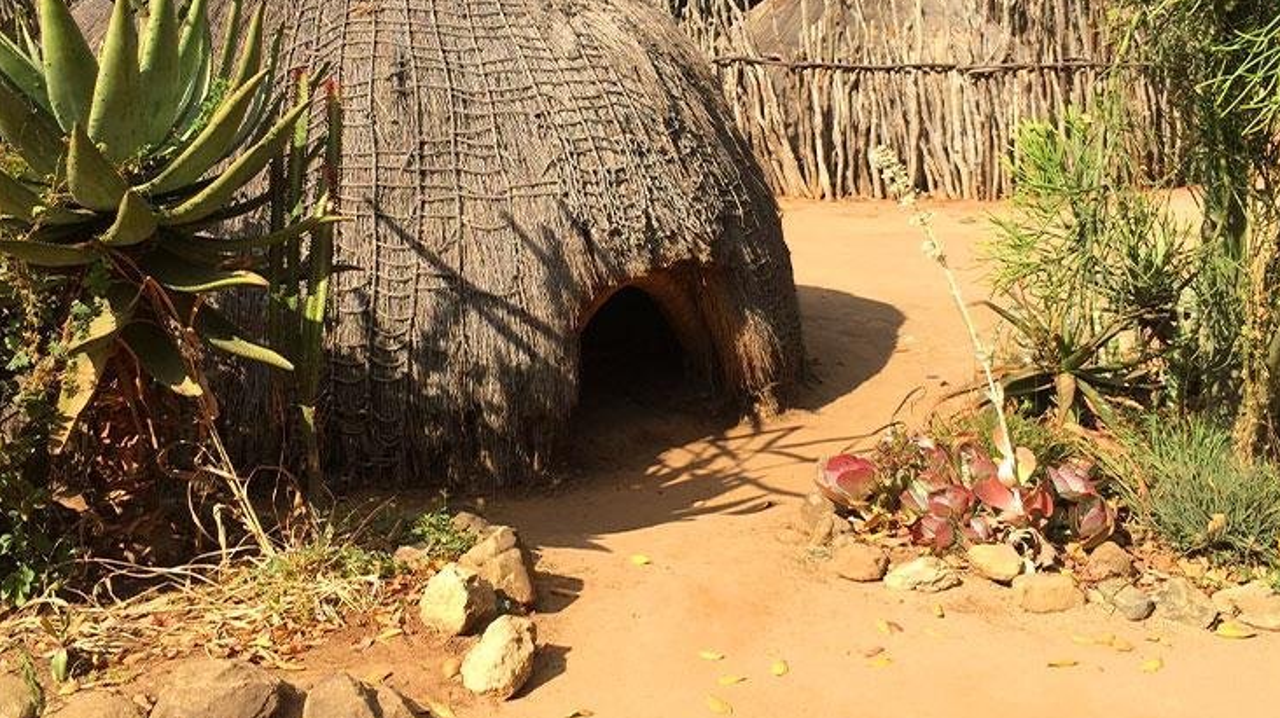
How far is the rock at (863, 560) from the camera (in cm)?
426.2
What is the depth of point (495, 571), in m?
3.852
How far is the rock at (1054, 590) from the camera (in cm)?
406.2
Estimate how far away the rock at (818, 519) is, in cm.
455.9
